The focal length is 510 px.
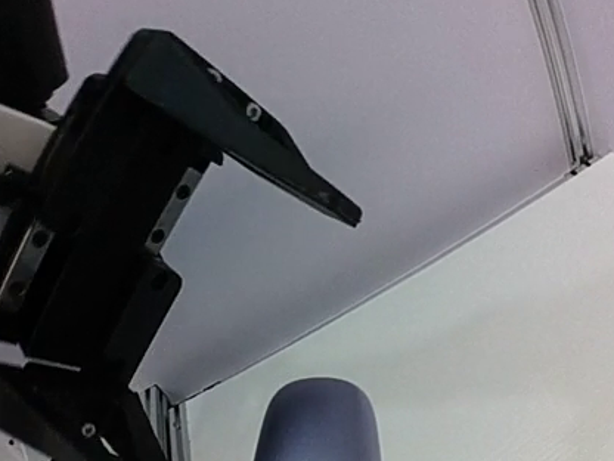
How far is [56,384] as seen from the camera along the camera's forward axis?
151 mm

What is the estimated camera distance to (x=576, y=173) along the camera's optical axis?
673 mm

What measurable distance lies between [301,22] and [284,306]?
0.37m

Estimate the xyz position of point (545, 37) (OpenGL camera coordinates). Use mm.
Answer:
(328, 269, -610)

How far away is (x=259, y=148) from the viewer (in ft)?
0.41

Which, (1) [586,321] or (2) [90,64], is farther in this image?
(2) [90,64]

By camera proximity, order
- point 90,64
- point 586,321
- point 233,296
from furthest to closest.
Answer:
point 233,296
point 90,64
point 586,321

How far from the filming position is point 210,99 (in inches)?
5.09

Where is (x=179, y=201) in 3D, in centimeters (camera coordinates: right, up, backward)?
(-4.7, 1.1, -18.2)

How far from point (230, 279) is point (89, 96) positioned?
1.656 ft

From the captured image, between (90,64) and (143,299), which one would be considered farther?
(90,64)

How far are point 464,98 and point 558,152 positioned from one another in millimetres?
202

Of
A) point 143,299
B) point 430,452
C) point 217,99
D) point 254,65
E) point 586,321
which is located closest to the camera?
point 217,99

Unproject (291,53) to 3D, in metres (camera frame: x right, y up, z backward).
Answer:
(-0.018, 0.200, -0.549)

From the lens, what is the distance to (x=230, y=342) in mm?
681

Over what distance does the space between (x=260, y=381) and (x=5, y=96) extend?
0.50 m

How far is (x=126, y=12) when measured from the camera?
0.48 metres

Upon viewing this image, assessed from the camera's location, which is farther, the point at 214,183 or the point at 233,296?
the point at 233,296

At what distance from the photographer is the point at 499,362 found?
1.527 ft

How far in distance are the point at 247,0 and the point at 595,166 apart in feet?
1.67

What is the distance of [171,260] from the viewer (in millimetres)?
610

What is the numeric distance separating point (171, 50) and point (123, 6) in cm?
42.6

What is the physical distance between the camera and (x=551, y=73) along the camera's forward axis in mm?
640
